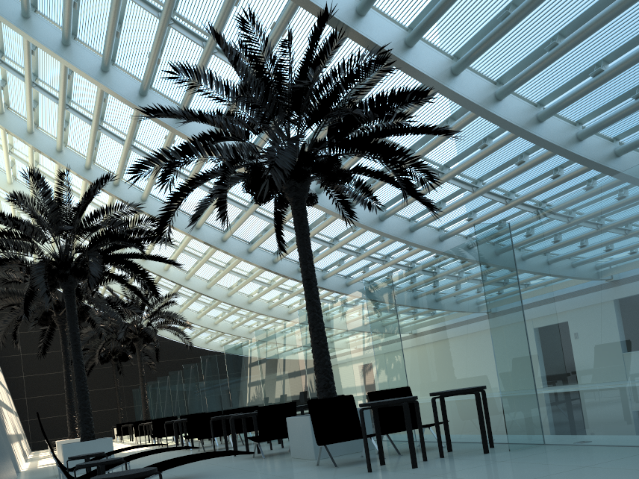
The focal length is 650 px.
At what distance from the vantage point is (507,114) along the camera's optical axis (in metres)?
12.2

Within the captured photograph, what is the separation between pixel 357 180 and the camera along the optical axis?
12303 millimetres

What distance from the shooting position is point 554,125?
1260 cm

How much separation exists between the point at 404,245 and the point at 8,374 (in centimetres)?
2586

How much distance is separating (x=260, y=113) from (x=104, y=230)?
6191 mm

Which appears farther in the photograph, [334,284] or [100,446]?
[334,284]

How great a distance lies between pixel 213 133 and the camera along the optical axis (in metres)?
11.1

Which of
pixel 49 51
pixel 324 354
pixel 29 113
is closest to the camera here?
pixel 324 354

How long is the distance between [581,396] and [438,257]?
301cm

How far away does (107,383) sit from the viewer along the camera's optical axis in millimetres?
37132

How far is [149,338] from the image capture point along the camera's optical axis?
2717cm

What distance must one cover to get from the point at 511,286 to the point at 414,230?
10426mm

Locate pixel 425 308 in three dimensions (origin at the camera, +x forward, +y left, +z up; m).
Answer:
(9.50, -1.56, -1.01)

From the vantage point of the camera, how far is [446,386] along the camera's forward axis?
904 cm

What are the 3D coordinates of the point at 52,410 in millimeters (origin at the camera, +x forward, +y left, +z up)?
(35593, 15061, -9556)

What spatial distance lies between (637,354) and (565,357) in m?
0.94

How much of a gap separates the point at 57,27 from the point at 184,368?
11.5m

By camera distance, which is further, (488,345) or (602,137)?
(602,137)

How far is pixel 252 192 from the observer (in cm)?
1045

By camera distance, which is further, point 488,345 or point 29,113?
point 29,113

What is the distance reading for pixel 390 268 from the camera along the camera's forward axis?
22.6m

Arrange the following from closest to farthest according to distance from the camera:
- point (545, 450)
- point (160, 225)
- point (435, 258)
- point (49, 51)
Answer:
point (545, 450), point (435, 258), point (160, 225), point (49, 51)

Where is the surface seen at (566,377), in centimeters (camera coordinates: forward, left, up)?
(700, -271, -150)
